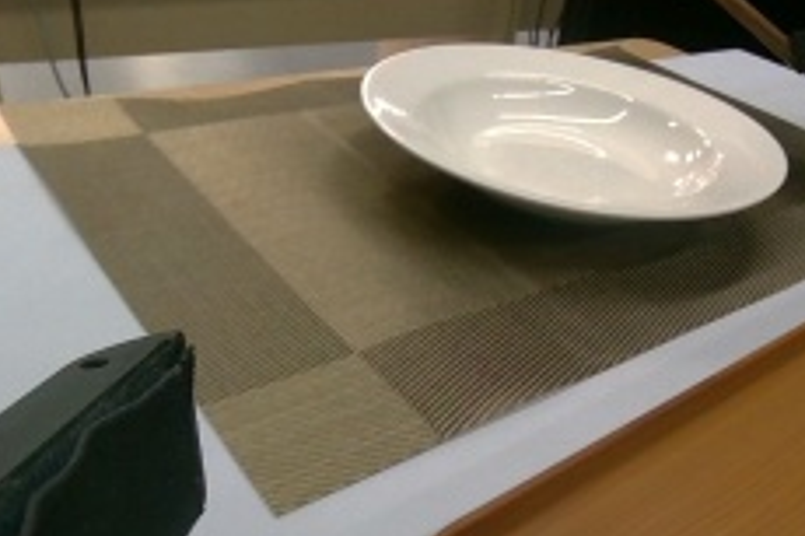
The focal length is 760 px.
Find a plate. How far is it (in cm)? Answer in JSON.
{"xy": [565, 127], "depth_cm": 44.2}
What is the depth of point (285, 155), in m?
0.380
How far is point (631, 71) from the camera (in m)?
0.464
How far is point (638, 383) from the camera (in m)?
0.275
